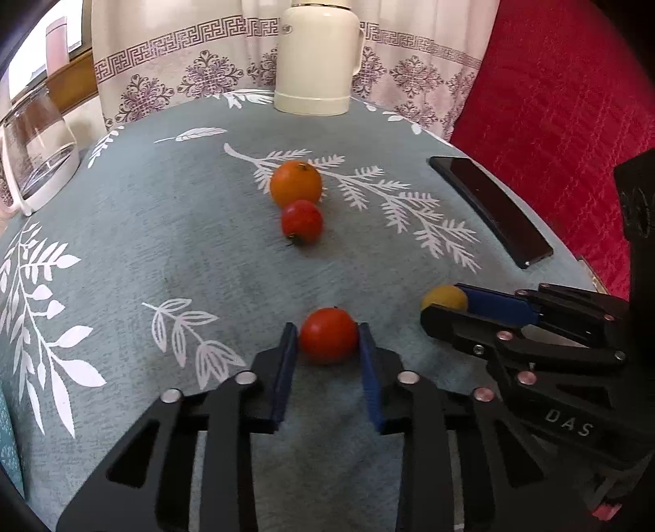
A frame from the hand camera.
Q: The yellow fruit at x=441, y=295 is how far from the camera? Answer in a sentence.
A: The distance from the camera to the yellow fruit at x=441, y=295 is 12.8 cm.
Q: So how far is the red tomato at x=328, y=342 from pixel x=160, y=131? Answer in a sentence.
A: The distance of the red tomato at x=328, y=342 from pixel x=160, y=131 is about 38.2 cm.
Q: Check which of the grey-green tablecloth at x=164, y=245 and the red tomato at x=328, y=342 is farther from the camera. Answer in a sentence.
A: For the grey-green tablecloth at x=164, y=245 versus the red tomato at x=328, y=342, the deeper object is the grey-green tablecloth.
